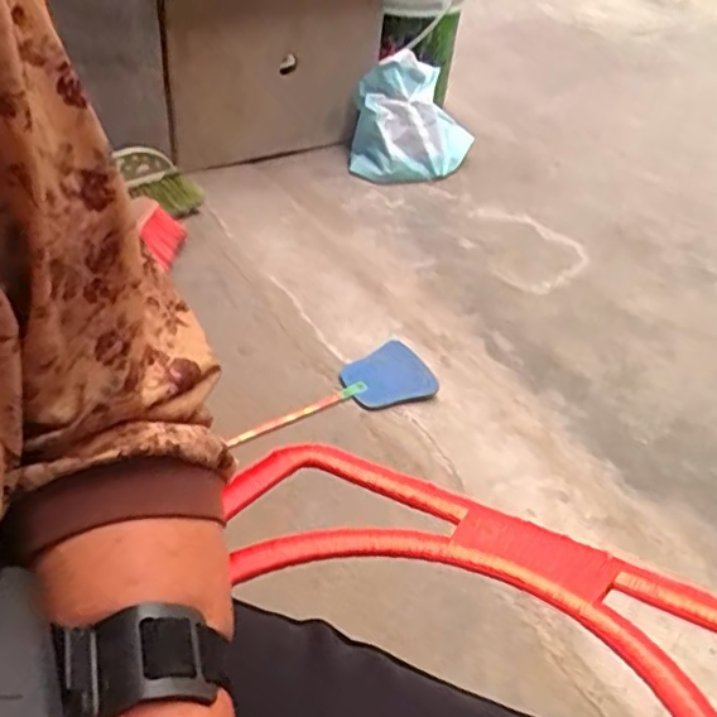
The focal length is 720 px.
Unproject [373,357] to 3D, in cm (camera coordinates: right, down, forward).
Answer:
(2.5, -0.1, 124.6)

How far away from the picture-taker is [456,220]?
67.67 inches

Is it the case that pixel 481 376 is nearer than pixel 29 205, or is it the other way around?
pixel 29 205

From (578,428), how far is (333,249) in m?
0.66

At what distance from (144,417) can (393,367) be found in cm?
92.9

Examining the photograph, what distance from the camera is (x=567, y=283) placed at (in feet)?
5.13

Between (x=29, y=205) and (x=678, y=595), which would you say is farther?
(x=678, y=595)

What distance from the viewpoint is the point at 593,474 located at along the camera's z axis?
1101mm

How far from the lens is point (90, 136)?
0.28 m

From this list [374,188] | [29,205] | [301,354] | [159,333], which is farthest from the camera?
[374,188]

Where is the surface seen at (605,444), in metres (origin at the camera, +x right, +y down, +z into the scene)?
(0.400, 0.140, 1.166)

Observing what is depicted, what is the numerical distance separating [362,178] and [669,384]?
0.93 metres

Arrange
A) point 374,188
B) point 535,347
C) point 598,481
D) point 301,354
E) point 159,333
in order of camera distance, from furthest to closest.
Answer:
point 374,188 → point 535,347 → point 301,354 → point 598,481 → point 159,333

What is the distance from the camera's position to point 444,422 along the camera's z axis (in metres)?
1.16

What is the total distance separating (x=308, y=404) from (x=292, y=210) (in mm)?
659

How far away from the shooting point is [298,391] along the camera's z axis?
1.18 metres

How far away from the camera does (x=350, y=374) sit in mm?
1216

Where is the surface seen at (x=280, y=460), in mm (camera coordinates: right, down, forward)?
(-48, 63, 446)

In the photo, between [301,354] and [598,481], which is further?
[301,354]

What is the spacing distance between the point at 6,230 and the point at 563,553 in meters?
0.30

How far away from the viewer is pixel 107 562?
0.885ft

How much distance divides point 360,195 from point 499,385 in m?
0.71

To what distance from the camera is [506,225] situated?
1.67 m
